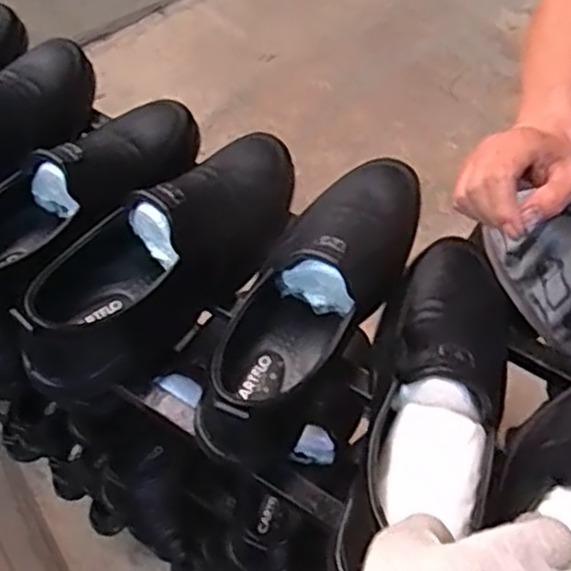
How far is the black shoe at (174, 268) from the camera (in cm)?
58.4
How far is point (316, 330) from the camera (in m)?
0.512
